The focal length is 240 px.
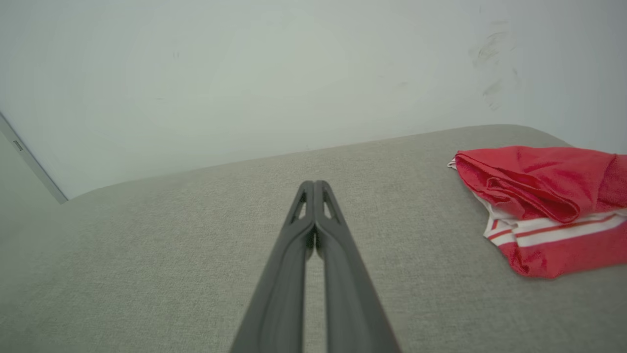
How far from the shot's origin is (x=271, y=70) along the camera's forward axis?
0.60m

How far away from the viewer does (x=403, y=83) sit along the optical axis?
1.912ft

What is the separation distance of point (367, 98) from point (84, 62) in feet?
2.57

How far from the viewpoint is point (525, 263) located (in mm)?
189

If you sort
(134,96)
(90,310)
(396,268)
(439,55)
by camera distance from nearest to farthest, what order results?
(396,268) → (90,310) → (439,55) → (134,96)

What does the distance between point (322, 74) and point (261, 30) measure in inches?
6.82

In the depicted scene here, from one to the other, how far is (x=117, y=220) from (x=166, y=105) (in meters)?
0.39

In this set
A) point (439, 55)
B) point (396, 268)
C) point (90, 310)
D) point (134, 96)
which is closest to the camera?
point (396, 268)

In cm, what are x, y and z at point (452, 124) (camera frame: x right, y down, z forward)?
(36.6, -12.4, 61.5)

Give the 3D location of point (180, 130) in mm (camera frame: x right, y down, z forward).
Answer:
(-387, -124, 700)

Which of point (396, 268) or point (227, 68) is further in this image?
point (227, 68)

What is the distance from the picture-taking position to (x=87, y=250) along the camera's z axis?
1.105ft

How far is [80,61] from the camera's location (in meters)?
0.63

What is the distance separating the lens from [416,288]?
0.655ft

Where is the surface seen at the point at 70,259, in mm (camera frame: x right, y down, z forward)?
(-353, 128, 331)

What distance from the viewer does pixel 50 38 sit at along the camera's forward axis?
608 millimetres

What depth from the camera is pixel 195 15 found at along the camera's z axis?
55.7cm

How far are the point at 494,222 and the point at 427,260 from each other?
0.08 m

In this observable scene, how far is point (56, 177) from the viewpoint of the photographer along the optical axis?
0.85 metres

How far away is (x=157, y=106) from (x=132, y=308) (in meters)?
0.60

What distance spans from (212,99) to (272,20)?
25.7 cm

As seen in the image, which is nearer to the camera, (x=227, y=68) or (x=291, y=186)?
(x=291, y=186)

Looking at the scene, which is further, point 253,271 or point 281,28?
point 281,28
